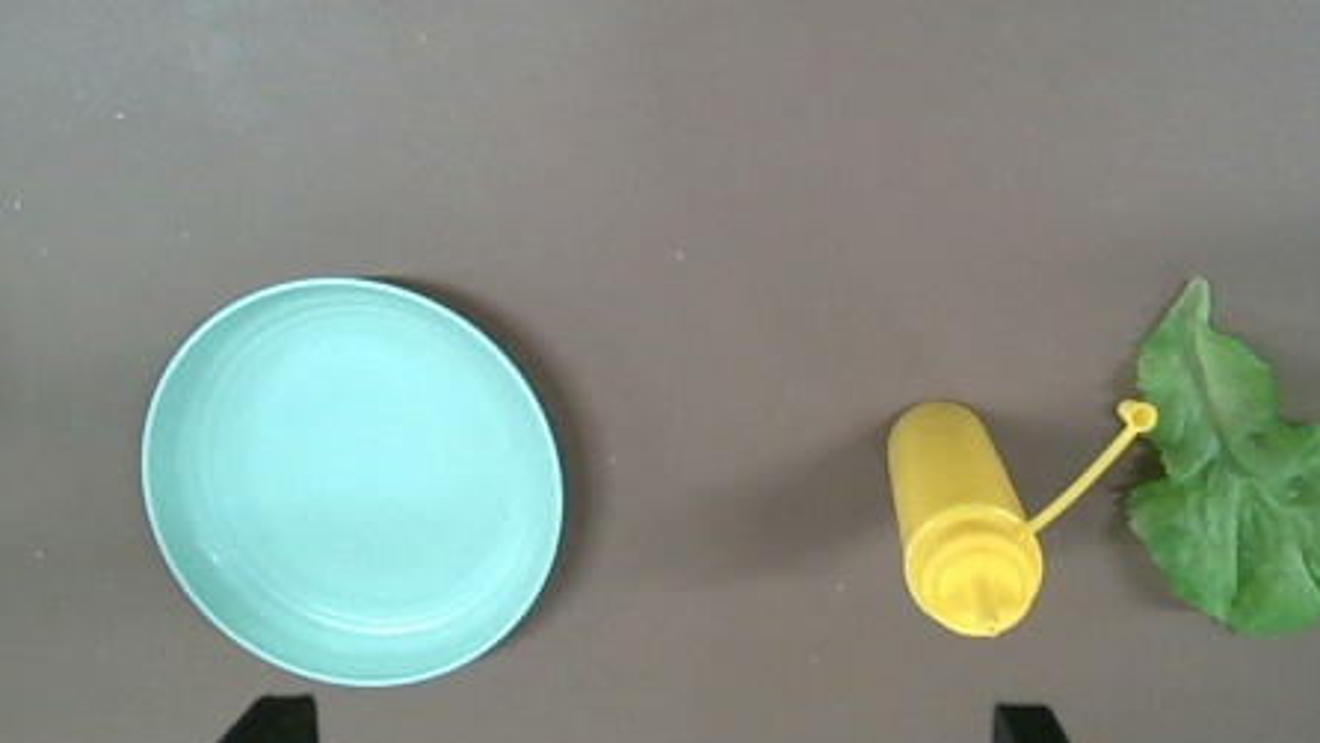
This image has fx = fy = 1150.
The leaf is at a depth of 20.5 inches.
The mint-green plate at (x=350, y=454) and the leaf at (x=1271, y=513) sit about 16.9 inches from each other.
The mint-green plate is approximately 7.7 inches in width.
